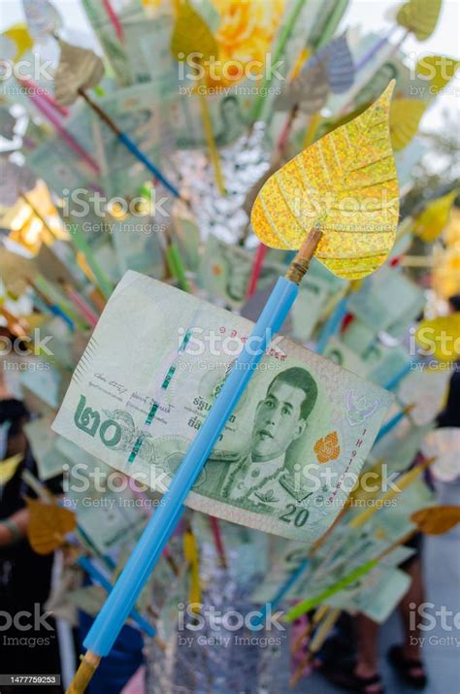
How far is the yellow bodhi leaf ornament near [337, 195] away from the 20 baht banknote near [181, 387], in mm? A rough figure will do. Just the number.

109

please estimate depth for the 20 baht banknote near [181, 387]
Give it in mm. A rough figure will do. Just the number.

494

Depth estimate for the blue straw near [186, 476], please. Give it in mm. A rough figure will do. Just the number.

475

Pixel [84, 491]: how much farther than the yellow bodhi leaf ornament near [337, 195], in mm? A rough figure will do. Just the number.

183

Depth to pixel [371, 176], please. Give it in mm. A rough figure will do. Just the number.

484

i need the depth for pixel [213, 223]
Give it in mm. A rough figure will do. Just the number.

715

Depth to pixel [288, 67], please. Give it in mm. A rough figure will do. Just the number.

701

